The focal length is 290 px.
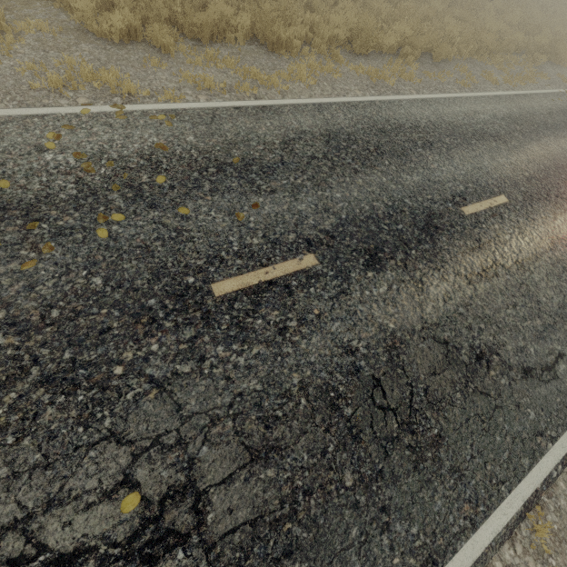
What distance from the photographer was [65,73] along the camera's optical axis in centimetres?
484

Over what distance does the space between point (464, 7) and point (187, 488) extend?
19.4 metres

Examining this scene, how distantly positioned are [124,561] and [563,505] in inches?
196

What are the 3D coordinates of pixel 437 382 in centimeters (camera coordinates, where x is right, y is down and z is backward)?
(198, 128, -373)

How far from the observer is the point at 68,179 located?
374cm

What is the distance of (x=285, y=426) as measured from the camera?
3.01 m

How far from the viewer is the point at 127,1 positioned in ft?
19.3

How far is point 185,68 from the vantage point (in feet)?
19.5

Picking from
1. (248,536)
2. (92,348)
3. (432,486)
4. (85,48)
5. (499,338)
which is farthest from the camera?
(85,48)

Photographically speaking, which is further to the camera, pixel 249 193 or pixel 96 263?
pixel 249 193

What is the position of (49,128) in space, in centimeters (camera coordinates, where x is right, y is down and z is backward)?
(-330, -218, -411)

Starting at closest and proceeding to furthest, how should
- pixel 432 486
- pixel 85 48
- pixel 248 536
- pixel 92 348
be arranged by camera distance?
1. pixel 248 536
2. pixel 92 348
3. pixel 432 486
4. pixel 85 48

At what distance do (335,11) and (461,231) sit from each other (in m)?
8.54

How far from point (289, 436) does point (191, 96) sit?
597cm

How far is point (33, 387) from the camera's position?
8.52ft

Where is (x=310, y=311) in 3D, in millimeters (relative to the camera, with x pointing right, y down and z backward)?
(340, 352, -3697)

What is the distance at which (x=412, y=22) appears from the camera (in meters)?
10.1

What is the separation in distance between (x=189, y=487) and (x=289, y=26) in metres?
10.2

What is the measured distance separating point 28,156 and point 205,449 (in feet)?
13.9

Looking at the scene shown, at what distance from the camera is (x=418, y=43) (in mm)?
8961

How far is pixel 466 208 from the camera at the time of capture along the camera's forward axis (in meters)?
5.64

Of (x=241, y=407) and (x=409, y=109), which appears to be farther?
(x=409, y=109)
